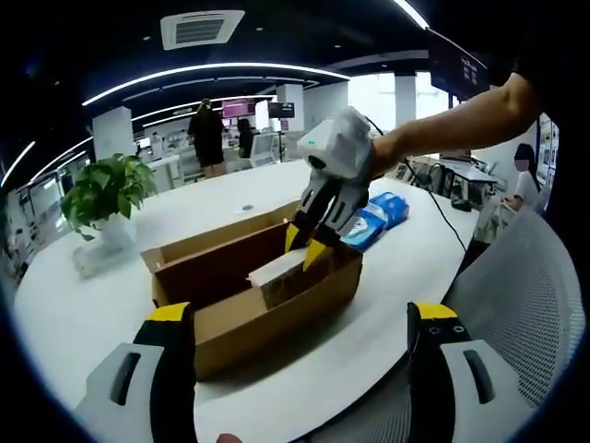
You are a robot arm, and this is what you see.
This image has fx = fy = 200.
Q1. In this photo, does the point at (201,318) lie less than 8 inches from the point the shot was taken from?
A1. No

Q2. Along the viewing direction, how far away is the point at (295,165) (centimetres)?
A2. Approx. 119.4 centimetres

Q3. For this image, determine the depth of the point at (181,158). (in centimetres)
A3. Approx. 257.2 centimetres

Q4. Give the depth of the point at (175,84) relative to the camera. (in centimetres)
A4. Approx. 328.5 centimetres

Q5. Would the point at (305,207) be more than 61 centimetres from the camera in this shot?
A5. No

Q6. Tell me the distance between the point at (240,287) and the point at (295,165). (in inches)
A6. Approx. 38.8 inches

